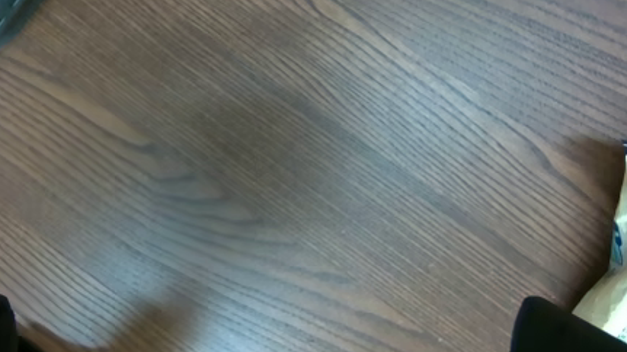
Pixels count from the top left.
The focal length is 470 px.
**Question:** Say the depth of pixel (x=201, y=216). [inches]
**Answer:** About 14.1 in from the camera.

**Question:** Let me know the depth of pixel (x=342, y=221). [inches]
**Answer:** The depth is 14.2 in.

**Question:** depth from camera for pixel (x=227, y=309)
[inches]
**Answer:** 14.6 in, roughly.

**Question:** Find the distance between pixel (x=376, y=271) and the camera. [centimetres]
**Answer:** The depth is 36.7 cm.

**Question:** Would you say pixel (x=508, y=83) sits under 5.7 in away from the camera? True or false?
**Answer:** false

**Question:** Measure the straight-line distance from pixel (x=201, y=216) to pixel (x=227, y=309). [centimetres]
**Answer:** ~7.7 cm

